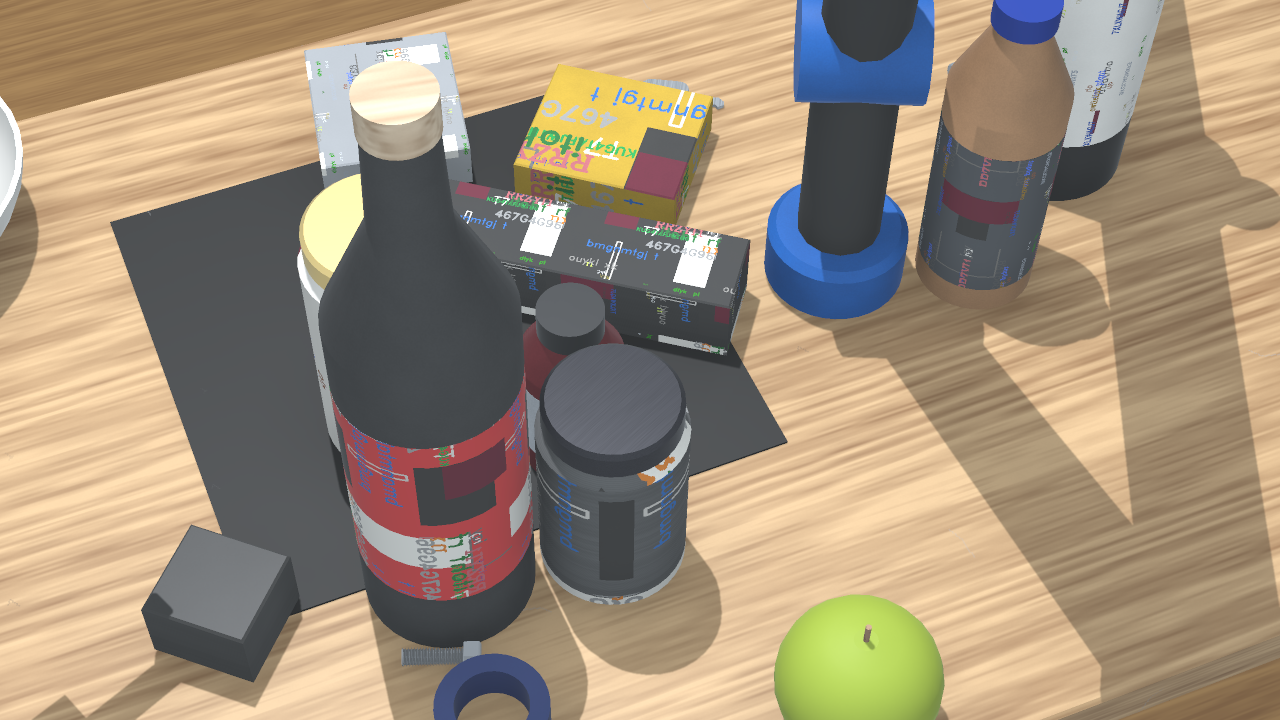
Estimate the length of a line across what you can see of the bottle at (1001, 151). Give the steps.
True size: about 5.6 cm
Edges: (936, 139), (1058, 162)
Size in pixels = sqrt((1058 - 936)^2 + (162 - 139)^2) = 124 px
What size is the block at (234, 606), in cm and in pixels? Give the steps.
True size: about 5.7 cm
Edges: (158, 581), (284, 623)
Size in pixels = sqrt((284 - 158)^2 + (623 - 581)^2) = 133 px
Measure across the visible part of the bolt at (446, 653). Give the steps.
True size: about 3.5 cm
Edges: (401, 659), (481, 650)
Size in pixels = sqrt((481 - 401)^2 + (659 - 650)^2) = 81 px
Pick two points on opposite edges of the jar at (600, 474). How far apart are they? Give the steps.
True size: about 6.3 cm
Edges: (536, 474), (688, 474)
Size in pixels = 688 - 536 = 152 px
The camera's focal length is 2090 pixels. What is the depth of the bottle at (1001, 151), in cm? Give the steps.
Distance from the camera = focal length * true size / size in pixels = 2090 * 5.6 / 124 = 94.4 cm
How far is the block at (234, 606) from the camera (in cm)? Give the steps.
Distance from the camera = focal length * true size / size in pixels = 2090 * 5.7 / 133 = 89.6 cm
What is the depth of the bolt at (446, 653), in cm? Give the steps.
Distance from the camera = focal length * true size / size in pixels = 2090 * 3.5 / 81 = 90.3 cm
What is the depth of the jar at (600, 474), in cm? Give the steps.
Distance from the camera = focal length * true size / size in pixels = 2090 * 6.3 / 152 = 86.6 cm
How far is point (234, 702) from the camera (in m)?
0.890
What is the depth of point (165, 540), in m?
0.939
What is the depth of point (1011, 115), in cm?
92.4
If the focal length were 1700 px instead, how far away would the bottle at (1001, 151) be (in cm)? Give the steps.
Distance from the camera = focal length * true size / size in pixels = 1700 * 5.6 / 124 = 76.8 cm
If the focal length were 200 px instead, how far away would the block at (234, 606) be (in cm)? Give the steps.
Distance from the camera = focal length * true size / size in pixels = 200 * 5.7 / 133 = 8.6 cm
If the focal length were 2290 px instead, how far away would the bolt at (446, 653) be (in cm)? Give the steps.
Distance from the camera = focal length * true size / size in pixels = 2290 * 3.5 / 81 = 99.0 cm
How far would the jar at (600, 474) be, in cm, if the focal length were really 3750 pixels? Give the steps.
Distance from the camera = focal length * true size / size in pixels = 3750 * 6.3 / 152 = 155.4 cm
